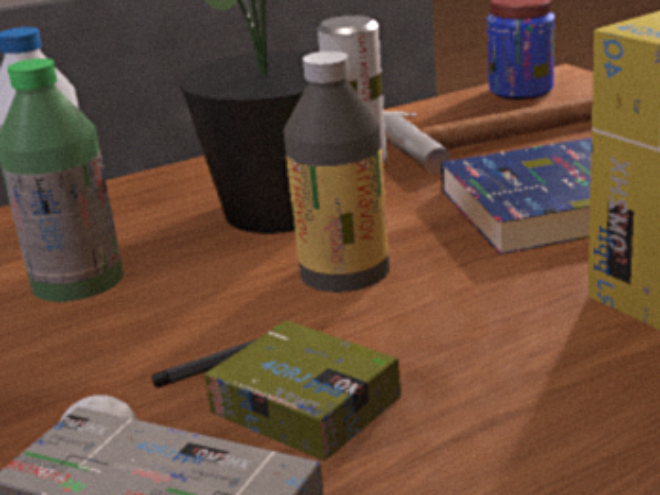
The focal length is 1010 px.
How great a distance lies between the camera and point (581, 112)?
98.2cm

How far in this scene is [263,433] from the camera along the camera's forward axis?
57.9 cm

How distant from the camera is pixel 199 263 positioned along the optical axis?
31.00 inches

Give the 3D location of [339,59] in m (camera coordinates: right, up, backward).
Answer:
(0.006, 0.126, -0.676)

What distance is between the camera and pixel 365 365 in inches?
22.96

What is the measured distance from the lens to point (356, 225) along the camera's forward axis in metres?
0.704

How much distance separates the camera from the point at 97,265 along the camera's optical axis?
0.748 m

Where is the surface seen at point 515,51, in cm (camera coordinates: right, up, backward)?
(19.6, 20.7, -105.1)

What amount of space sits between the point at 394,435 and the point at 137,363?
0.189 m

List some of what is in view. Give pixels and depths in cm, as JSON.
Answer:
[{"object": "pencil", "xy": [193, 367], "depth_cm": 64.0}, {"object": "bottle", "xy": [337, 182], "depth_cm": 68.7}]

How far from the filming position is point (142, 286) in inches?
29.99

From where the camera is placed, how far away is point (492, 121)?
3.141 ft

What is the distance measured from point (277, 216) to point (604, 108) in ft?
0.974
